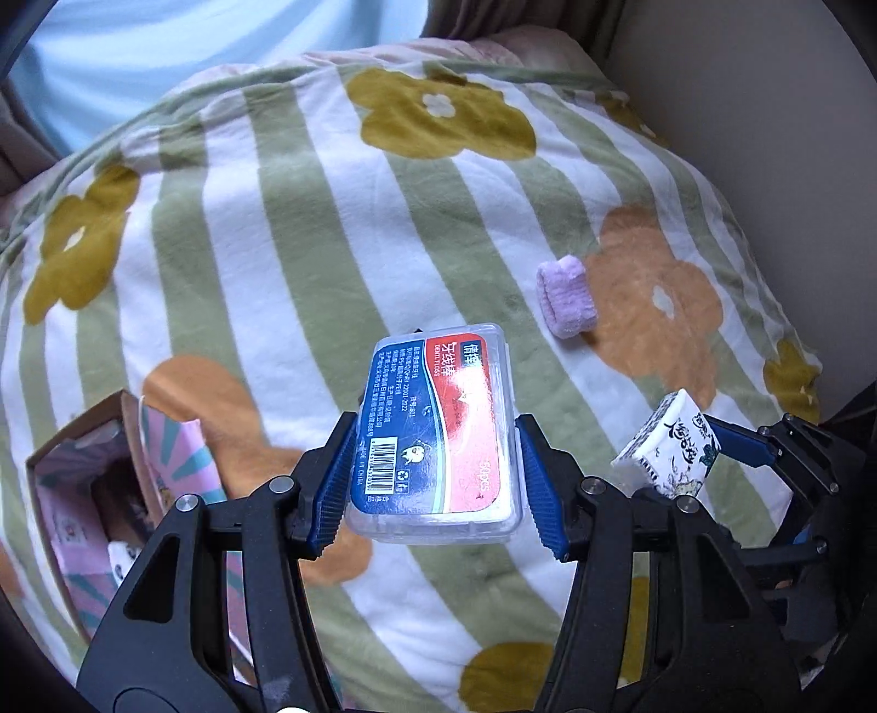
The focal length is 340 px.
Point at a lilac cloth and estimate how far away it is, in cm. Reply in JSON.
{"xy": [568, 305], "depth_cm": 31.3}
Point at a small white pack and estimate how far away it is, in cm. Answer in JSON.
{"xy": [671, 454], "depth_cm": 12.1}
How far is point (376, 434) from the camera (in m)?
0.109
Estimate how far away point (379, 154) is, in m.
0.334
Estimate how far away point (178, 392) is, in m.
0.238
